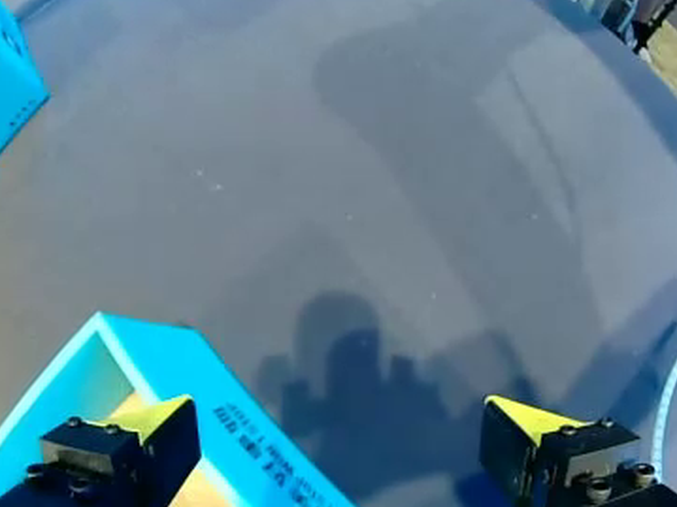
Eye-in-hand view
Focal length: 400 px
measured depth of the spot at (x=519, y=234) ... 0.342 metres.
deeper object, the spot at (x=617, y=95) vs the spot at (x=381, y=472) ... The spot at (x=617, y=95).
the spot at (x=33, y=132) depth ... 0.409 metres.
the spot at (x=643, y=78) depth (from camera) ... 0.383 metres.
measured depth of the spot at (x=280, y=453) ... 0.265 metres.
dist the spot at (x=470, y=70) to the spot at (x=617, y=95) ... 0.201 metres.
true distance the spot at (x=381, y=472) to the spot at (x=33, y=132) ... 0.583 metres.
